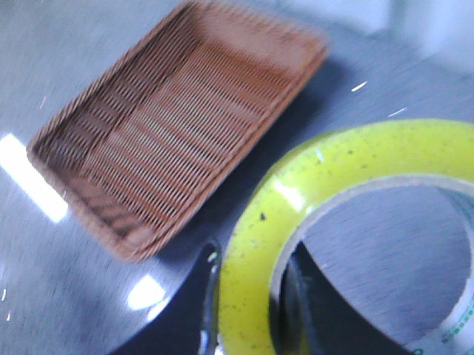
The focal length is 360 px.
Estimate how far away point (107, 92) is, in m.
0.484
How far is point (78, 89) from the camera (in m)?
0.576
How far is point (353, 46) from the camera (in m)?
0.490
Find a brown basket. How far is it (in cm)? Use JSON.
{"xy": [138, 151], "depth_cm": 47.0}
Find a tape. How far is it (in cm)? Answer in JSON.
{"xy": [336, 166], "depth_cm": 8.1}
